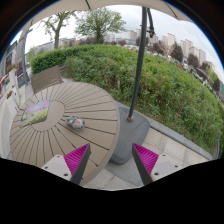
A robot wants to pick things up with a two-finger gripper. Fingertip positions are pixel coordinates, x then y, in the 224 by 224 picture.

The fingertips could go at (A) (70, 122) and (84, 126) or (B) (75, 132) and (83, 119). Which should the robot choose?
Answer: B

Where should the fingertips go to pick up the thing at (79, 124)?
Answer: [[67, 127], [84, 120]]

